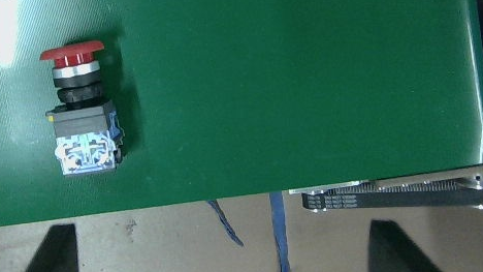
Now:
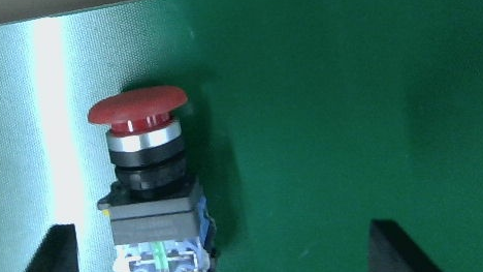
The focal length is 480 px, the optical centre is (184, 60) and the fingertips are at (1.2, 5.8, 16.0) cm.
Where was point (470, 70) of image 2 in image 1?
[331, 26]
